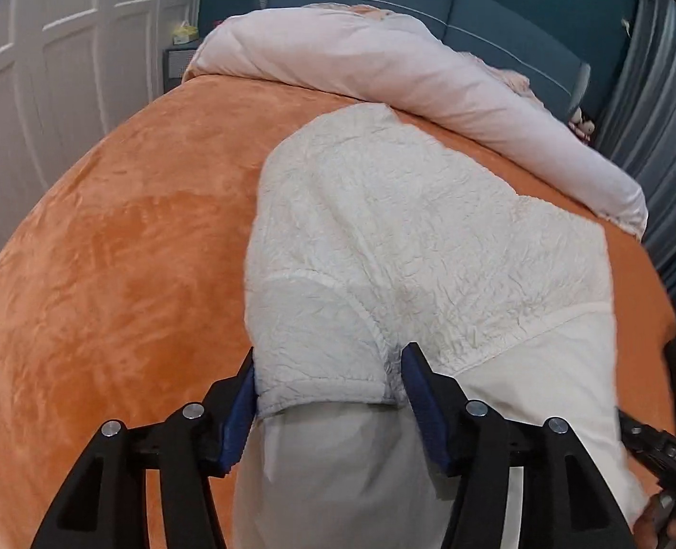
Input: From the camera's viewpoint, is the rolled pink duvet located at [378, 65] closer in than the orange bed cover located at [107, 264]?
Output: No
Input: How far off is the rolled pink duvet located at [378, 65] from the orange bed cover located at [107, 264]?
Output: Around 67.7 cm, point to point.
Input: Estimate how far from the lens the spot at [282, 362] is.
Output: That's 10.3 cm.
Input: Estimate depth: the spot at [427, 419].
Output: Close to 8.1 cm.
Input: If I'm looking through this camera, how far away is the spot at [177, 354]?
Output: Maybe 19.5 cm.
